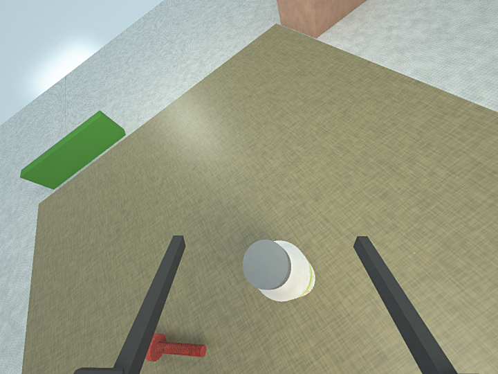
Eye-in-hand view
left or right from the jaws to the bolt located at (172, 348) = left
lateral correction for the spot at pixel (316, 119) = right
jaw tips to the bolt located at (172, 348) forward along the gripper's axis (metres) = 0.015
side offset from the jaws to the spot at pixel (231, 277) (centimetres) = left: 3.8
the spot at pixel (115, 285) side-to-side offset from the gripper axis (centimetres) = left: 24.3
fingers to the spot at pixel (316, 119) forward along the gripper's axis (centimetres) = 27.4
